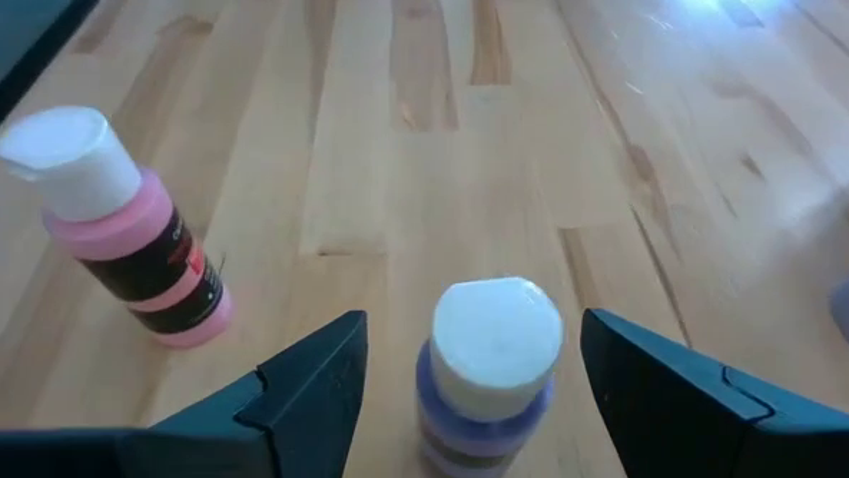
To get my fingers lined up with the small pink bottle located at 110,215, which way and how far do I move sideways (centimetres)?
11.0 cm to the left, roughly.

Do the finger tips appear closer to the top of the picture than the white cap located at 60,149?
No.

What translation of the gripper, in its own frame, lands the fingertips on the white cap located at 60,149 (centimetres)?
Move 11.3 cm to the left, 3.9 cm up and 3.1 cm forward.

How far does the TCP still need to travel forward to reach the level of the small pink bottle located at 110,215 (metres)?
0.038 m along the approach axis.

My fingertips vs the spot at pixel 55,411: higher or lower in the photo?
In the photo, the fingertips appear higher than the spot at pixel 55,411.

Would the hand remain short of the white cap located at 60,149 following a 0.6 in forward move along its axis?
yes

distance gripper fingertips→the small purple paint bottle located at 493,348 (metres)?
Approximately 0.016 m.

